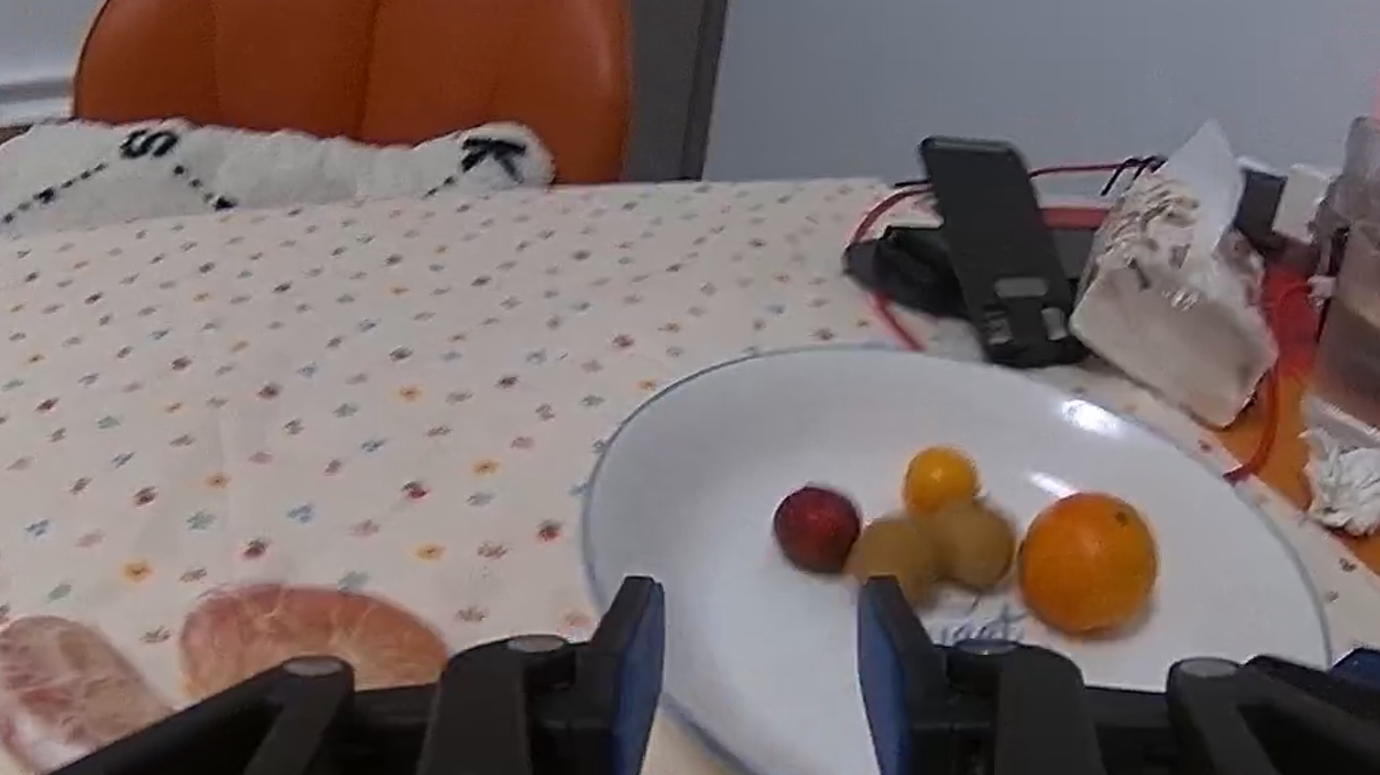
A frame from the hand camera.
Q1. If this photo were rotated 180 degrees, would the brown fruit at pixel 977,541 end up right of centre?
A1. no

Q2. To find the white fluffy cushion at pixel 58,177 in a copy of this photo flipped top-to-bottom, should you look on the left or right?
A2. left

